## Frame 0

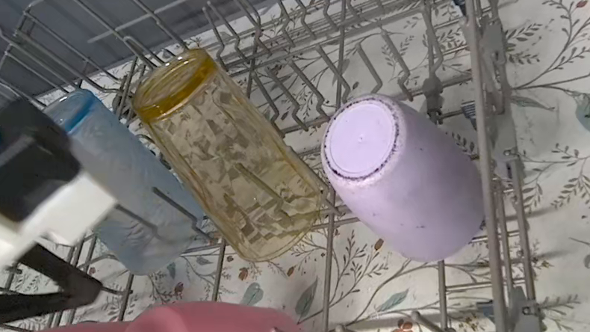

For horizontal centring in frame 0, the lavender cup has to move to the left.
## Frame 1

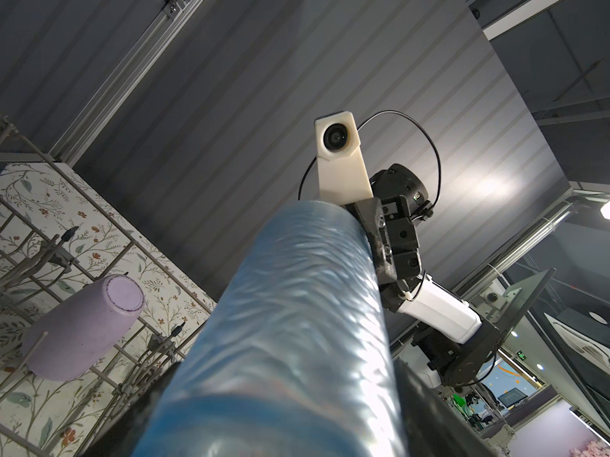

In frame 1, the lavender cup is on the left.
